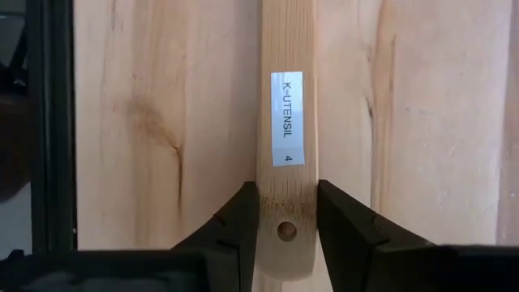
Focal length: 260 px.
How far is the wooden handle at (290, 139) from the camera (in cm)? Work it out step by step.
Physical span ≈ 2.0 cm
Endpoints: (259, 139), (316, 140)
Span in the image = √((316 - 259)² + (140 - 139)²) = 57 px
Distance = focal length · physical span / span in the image = 260 · 2.0 / 57 = 9.1 cm
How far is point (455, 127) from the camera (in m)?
0.11
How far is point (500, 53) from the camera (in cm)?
10.5
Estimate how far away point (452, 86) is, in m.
0.11
